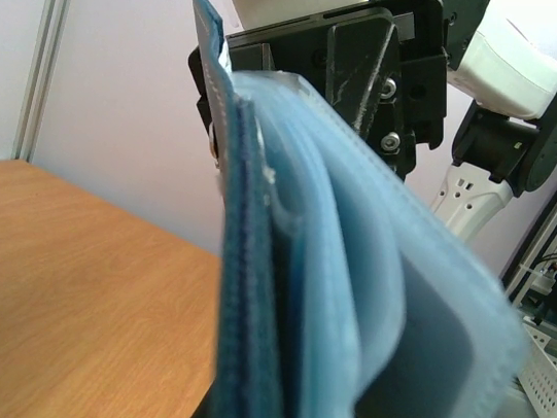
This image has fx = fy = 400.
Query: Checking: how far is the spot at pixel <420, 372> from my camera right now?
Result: 8.4 cm
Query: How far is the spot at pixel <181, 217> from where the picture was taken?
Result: 82.1 cm
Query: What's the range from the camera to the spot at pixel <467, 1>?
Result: 24.1 cm
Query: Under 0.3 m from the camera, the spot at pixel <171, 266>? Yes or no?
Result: No
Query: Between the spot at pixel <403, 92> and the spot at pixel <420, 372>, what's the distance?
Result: 11.6 cm
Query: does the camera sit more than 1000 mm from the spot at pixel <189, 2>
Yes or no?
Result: No
